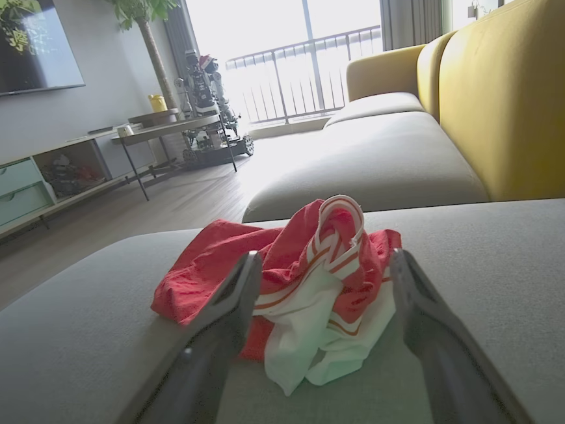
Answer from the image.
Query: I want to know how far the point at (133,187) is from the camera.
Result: 315.2 centimetres
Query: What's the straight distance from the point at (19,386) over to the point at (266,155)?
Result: 291.5 centimetres
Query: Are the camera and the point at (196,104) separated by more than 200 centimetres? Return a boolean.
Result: True
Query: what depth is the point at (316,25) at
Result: 372.6 centimetres
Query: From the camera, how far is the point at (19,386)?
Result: 34.0 centimetres
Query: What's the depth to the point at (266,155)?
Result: 316.4 centimetres
